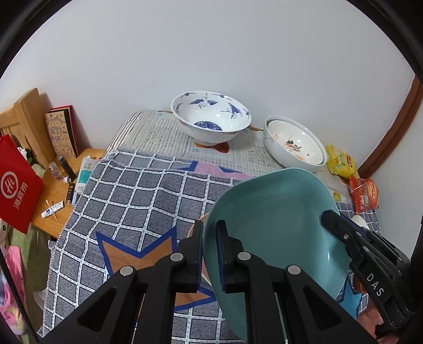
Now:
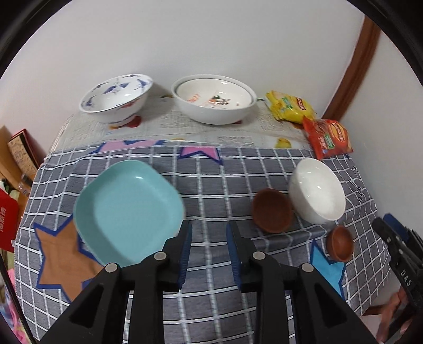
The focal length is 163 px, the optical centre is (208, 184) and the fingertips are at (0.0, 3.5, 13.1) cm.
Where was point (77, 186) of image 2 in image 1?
[168, 204]
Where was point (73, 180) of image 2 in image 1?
[164, 195]
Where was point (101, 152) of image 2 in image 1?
[197, 172]
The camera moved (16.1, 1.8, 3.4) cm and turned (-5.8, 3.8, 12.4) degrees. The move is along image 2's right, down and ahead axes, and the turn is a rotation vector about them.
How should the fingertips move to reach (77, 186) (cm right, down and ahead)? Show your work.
Match in image 1: (168, 204)
Lens distortion: too large to triangulate
Estimated depth ≈ 22.3 cm
Right of the camera ≈ -23.9 cm
Down from the camera ≈ 0.5 cm
From the fingertips = (right, down, depth) − fingertips = (-23.9, 0.5, 22.3) − (0.0, 3.5, 13.1) = (-23.9, -3.0, 9.2) cm
Is that point where the fingertips would close? no
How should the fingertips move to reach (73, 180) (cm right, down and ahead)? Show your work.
Match in image 1: (164, 195)
Lens distortion: too large to triangulate
Estimated depth ≈ 22.4 cm
Right of the camera ≈ -25.0 cm
Down from the camera ≈ -0.7 cm
From the fingertips = (right, down, depth) − fingertips = (-25.0, -0.7, 22.4) − (0.0, 3.5, 13.1) = (-25.0, -4.2, 9.3) cm
Is that point where the fingertips would close? no
